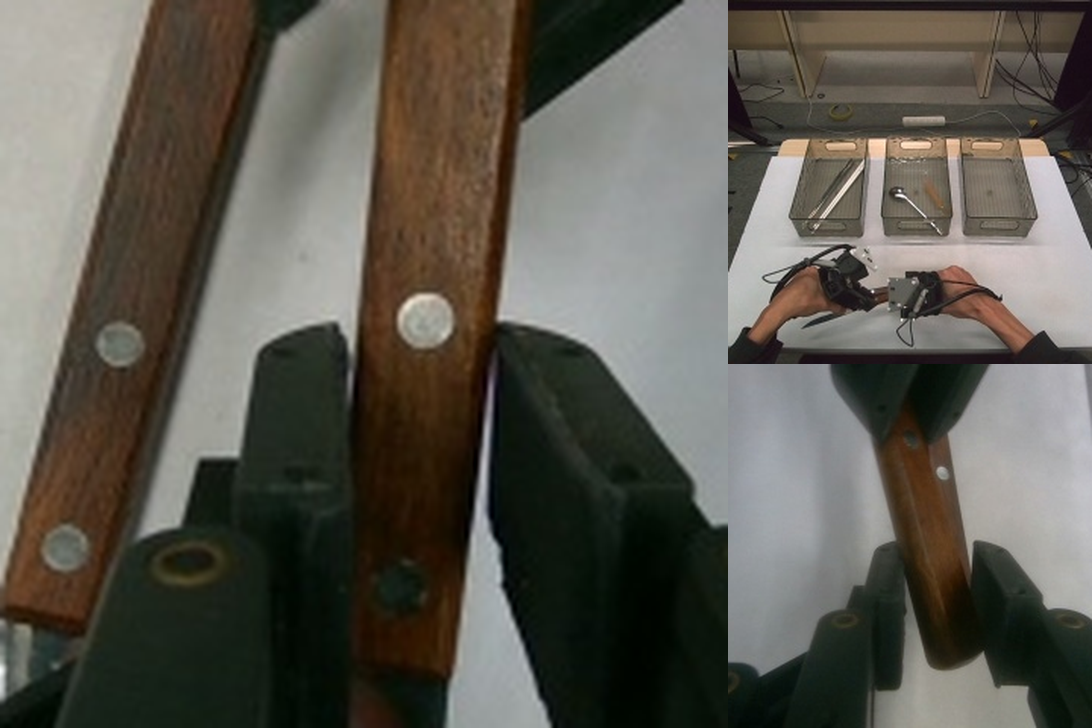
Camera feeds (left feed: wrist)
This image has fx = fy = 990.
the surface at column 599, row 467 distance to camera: 71 millimetres
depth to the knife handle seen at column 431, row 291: 90 millimetres
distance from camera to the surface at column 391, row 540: 91 millimetres
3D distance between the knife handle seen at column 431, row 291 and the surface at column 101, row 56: 76 millimetres
